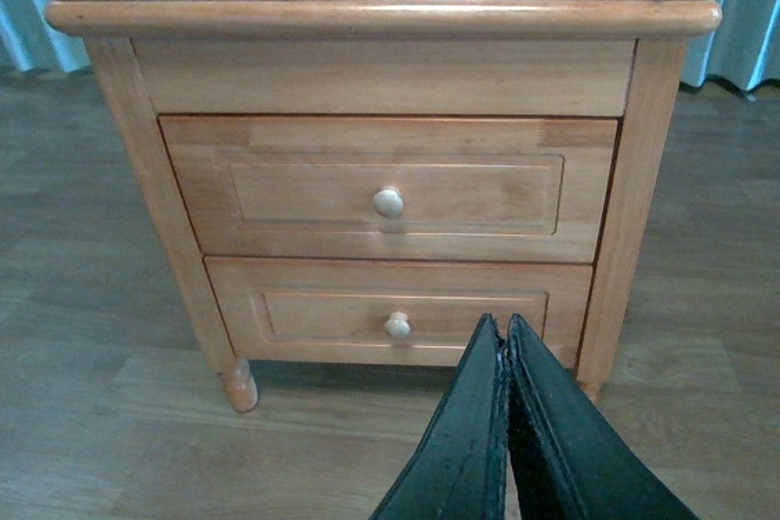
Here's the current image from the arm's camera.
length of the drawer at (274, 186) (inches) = 14.5
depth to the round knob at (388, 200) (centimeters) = 46.5
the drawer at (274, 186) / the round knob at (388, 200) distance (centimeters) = 10.2
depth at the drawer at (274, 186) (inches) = 18.8
